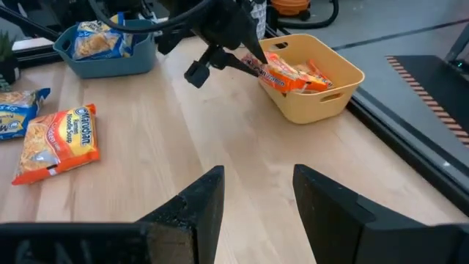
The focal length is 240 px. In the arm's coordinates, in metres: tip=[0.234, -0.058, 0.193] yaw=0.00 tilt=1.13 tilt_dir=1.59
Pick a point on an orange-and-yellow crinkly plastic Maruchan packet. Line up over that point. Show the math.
Orange-and-yellow crinkly plastic Maruchan packet: at (61, 142)
Going straight down, the gripper lands: below the picture
Offset right in the picture ~ -0.291 m
Offset up in the picture ~ 0.182 m
Picture right, in the arm's axes = (cos(yaw), sin(yaw)) = (cos(0.00), sin(0.00)) = (1.000, 0.000)
Picture up, in the arm's axes = (-sin(yaw), cos(yaw)) = (0.000, 1.000)
Move = offset right * picture right + offset up * picture up = -0.291 * (1.000, 0.000) + 0.182 * (0.000, 1.000) = (-0.291, 0.182) m
Goal = tip + move = (0.234, -0.058) + (-0.291, 0.182) = (-0.057, 0.124) m
Distance to move = sqrt((-0.291)**2 + 0.182**2) = 0.343 m
Lined up to begin with (within 0.02 m)? 0.343 >= 0.02, so no
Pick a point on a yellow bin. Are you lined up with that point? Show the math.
Yellow bin: at (305, 108)
Going straight down, the gripper lands: below the picture
Offset right in the picture ~ 0.096 m
Offset up in the picture ~ 0.237 m
Picture right, in the arm's axes = (cos(yaw), sin(yaw)) = (cos(0.00), sin(0.00)) = (1.000, 0.000)
Picture up, in the arm's axes = (-sin(yaw), cos(yaw)) = (0.000, 1.000)
Move = offset right * picture right + offset up * picture up = 0.096 * (1.000, 0.000) + 0.237 * (0.000, 1.000) = (0.096, 0.237) m
Goal = tip + move = (0.234, -0.058) + (0.096, 0.237) = (0.330, 0.179) m
Distance to move = sqrt(0.096**2 + 0.237**2) = 0.256 m
Lined up (within 0.02 m)? 0.256 >= 0.02, so no
